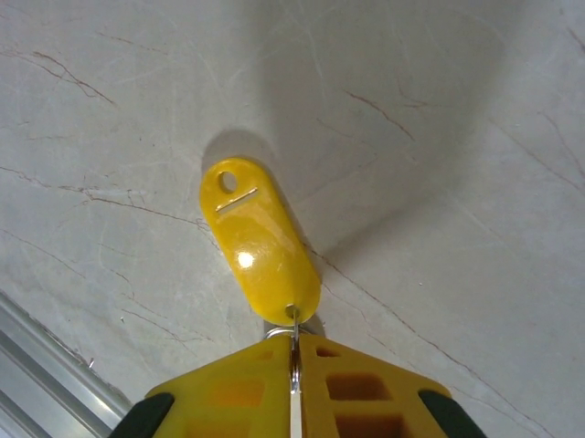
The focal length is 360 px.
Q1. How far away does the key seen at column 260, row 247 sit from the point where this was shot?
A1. The depth is 9.7 centimeters.

